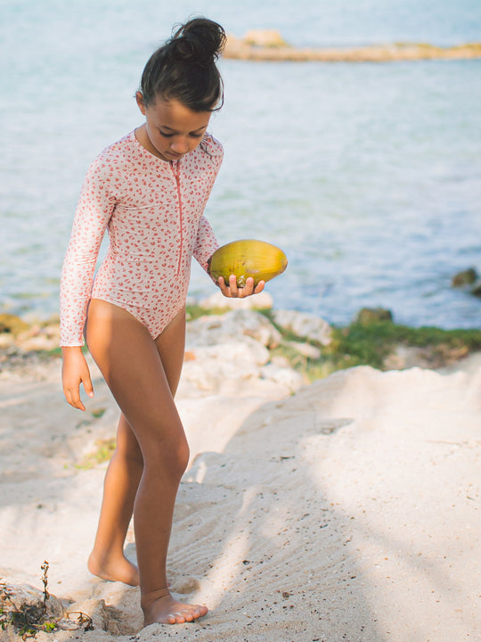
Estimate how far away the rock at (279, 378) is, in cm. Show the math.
Opposite edges: (262, 367), (301, 387)
Actual size ~ 35.9 cm
Apparent size = sqrt((301 - 262)**2 + (387 - 367)**2) = 44 px
Focal length ~ 660 px
Depth = focal length * actual size / apparent size = 660 * 35.9 / 44 = 538.5 cm
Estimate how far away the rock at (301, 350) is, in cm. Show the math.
Opposite edges: (287, 341), (319, 358)
Actual size ~ 35.0 cm
Apparent size = sqrt((319 - 287)**2 + (358 - 341)**2) = 36 px
Depth = focal length * actual size / apparent size = 660 * 35.0 / 36 = 641.7 cm
